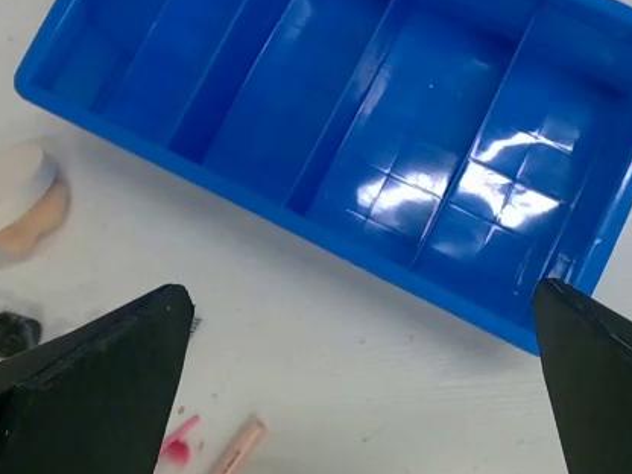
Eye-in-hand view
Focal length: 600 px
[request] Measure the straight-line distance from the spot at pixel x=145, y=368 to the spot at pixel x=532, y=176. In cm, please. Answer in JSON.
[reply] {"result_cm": 32.6}
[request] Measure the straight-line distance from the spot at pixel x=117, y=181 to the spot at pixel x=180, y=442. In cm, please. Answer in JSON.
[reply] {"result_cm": 18.3}
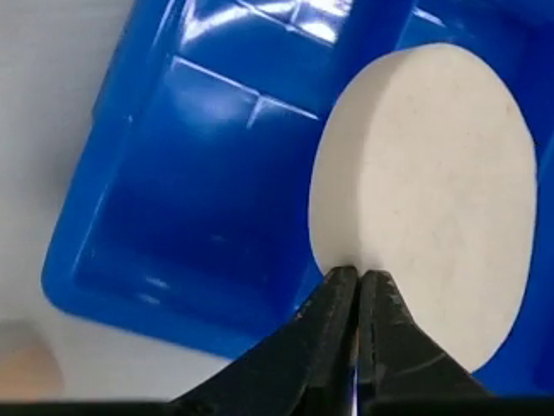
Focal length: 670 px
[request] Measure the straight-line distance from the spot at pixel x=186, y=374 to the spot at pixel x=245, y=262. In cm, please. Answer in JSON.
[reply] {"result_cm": 6.2}
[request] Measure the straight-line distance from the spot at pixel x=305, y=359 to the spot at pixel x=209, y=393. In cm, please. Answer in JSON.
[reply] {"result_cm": 1.6}
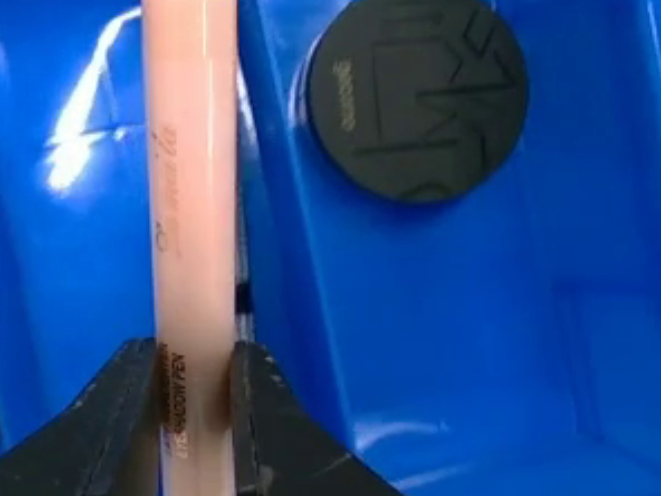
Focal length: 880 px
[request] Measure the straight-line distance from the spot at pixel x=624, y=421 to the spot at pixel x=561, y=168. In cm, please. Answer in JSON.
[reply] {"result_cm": 7.3}
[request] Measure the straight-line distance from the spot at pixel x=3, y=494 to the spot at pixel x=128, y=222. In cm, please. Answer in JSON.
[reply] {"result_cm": 18.6}
